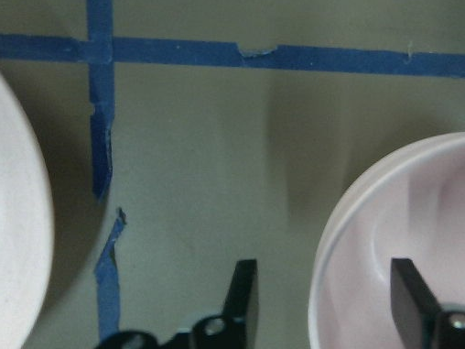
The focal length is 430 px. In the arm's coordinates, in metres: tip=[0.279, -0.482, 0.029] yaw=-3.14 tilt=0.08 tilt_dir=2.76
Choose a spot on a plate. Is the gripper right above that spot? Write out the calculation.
Plate: pixel (25, 201)
Spot straight below the gripper: (323, 283)
Gap right in the picture ≈ -0.112 m
Gap up in the picture ≈ 0.032 m
Picture right, in the arm's axes = (cos(yaw), sin(yaw)) = (cos(-3.14), sin(-3.14)) = (-1.000, -0.002)
Picture up, in the arm's axes = (-sin(yaw), cos(yaw)) = (0.002, -1.000)
Move = gap right * picture right + gap up * picture up = -0.112 * (-1.000, -0.002) + 0.032 * (0.002, -1.000) = (0.112, -0.032) m
Target = tip + move = (0.279, -0.482) + (0.112, -0.032) = (0.391, -0.514) m
Distance to move = sqrt(0.112^2 + (-0.032)^2) = 0.116 m
Lined up (within 0.02 m)? 0.116 >= 0.02, so no
